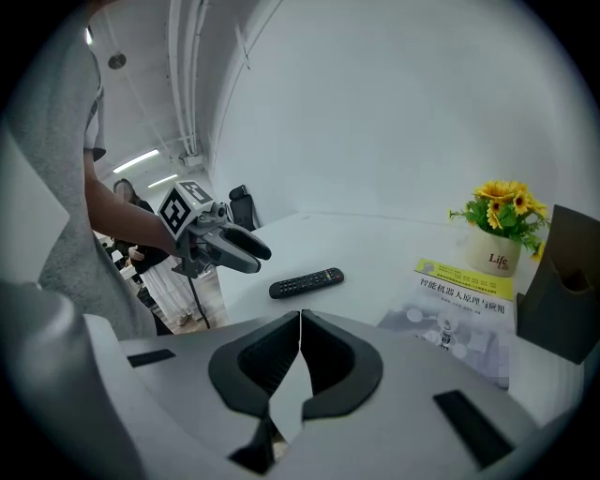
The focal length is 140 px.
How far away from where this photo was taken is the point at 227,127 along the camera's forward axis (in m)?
1.41

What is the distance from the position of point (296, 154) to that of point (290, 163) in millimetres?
97

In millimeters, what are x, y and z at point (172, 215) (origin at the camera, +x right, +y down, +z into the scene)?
(-195, -41, 171)

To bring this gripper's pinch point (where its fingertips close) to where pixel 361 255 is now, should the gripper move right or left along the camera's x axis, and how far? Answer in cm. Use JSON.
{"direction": "right", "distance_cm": 15.9}

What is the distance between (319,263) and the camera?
358 mm

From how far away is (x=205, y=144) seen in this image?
284.3 centimetres

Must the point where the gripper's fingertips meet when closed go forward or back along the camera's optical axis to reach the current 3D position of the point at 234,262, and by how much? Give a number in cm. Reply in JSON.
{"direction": "forward", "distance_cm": 9.5}

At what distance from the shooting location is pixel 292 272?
0.36 metres

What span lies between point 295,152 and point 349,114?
391 mm

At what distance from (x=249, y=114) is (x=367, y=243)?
135.1 cm

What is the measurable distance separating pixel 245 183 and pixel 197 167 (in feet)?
12.82

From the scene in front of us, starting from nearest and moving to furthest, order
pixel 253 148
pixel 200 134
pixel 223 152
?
1. pixel 253 148
2. pixel 223 152
3. pixel 200 134

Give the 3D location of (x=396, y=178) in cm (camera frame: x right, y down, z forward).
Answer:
(33.0, -21.9, 41.1)

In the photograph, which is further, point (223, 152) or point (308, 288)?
point (223, 152)

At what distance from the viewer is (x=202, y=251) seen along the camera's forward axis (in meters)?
0.20

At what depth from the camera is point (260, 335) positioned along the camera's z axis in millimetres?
70

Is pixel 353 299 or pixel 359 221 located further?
pixel 359 221

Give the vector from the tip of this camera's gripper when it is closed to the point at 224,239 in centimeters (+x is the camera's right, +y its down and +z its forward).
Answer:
(-11.5, -5.7, 10.7)

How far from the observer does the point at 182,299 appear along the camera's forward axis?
1294mm

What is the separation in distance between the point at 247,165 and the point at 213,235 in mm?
1515

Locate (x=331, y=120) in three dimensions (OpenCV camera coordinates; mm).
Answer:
(131, -513, 484)

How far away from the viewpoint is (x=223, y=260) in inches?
7.80

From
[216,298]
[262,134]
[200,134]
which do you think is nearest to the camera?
[262,134]

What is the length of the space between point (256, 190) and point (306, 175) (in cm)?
89.6

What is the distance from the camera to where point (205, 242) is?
0.19 metres

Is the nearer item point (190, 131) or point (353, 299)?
point (353, 299)

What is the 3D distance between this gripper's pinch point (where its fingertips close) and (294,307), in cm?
15.8
